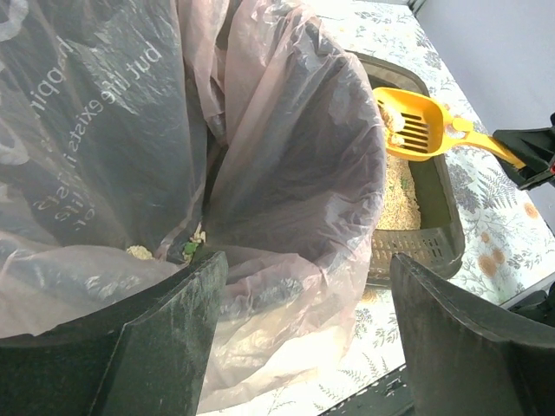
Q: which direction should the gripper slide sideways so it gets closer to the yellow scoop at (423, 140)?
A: right
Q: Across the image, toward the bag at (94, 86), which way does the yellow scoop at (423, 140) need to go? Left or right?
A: left
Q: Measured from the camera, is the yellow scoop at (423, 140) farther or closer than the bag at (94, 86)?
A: farther
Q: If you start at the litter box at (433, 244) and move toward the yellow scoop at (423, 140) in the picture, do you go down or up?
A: up
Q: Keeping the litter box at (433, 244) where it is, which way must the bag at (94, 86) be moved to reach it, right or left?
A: right
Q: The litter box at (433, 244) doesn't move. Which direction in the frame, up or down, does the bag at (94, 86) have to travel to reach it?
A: down
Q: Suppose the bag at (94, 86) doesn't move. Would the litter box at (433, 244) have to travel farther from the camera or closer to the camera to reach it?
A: closer
